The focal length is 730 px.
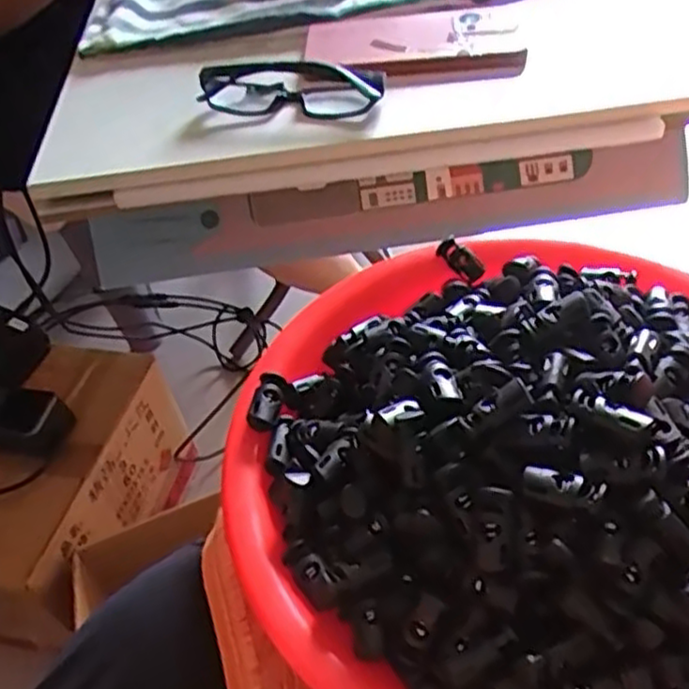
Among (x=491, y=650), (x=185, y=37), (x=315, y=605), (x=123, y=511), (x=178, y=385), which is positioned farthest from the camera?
(x=178, y=385)

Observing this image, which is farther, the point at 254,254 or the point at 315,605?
the point at 254,254

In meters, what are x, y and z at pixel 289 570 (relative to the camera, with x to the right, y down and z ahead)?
(-0.021, 0.088, 0.281)

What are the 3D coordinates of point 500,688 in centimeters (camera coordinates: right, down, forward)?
(5.1, 11.3, 23.8)

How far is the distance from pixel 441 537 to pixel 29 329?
2.256 feet

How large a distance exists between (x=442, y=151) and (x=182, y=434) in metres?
0.525

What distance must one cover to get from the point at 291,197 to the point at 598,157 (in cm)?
26.3

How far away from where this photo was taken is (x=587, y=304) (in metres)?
0.294

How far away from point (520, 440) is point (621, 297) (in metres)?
0.113

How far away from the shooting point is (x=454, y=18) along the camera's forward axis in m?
0.580

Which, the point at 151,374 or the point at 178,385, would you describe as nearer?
the point at 151,374

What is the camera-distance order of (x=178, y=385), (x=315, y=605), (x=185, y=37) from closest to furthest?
(x=315, y=605), (x=185, y=37), (x=178, y=385)

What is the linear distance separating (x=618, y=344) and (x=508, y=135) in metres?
0.258

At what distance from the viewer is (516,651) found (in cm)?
23.6

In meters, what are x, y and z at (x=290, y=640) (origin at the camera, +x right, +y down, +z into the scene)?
(-0.019, 0.105, 0.257)

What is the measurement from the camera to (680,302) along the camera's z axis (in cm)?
35.2

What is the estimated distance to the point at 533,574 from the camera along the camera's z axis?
24.1 cm

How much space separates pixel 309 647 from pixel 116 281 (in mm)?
423

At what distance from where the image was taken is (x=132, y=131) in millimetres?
736

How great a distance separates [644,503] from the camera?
0.783 feet

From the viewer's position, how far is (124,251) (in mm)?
589

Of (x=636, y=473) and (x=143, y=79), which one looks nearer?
(x=636, y=473)

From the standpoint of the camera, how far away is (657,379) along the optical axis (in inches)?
10.95
